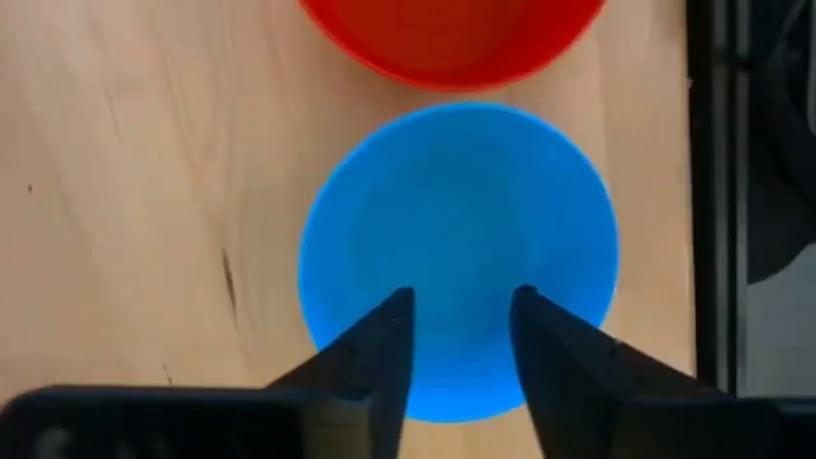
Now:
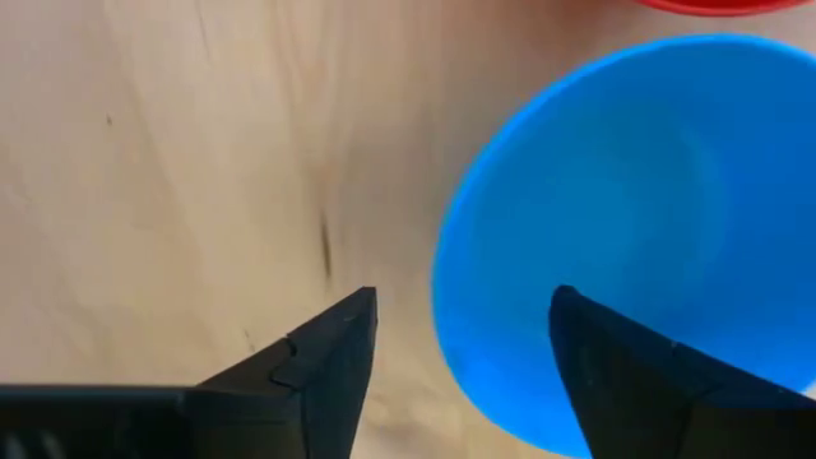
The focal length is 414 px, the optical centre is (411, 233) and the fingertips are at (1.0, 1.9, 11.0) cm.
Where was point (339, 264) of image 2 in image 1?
[241, 291]
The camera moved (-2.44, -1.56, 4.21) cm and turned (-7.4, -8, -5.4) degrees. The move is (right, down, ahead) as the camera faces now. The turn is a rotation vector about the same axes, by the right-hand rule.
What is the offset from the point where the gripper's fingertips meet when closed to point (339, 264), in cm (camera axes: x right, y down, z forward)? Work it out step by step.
In image 1: (241, 291)
Lens distortion: small
With the camera's turn undone = (241, 291) rotated by (7.4, 8, 5.4) degrees = (304, 223)
Parallax in y = 223 − 264 = -41 px
Pixels from centre = 223 − 233 = -10 px
Depth = (focal length × move down − pixels from centre × move ahead) / parallax = (414 × (-1.56) − (-10) × 4.21) / (-41) = (-645.84 − (-42.1)) / (-41) = -603.74 / (-41) = 14.7 cm
Right of the camera = (x − centre x) × depth / focal length = (339 − 411) × 14.7 / 414 = -2.6 cm
Down from the camera = (y − centre y) × depth / focal length = (264 − 233) × 14.7 / 414 = 1.1 cm
Offset = (right, down, depth) − fingertips = (-2.6, 1.1, 14.7) − (1.0, 1.9, 11.0) = (-3.6, -0.8, 3.7) cm
Between the fingers? no
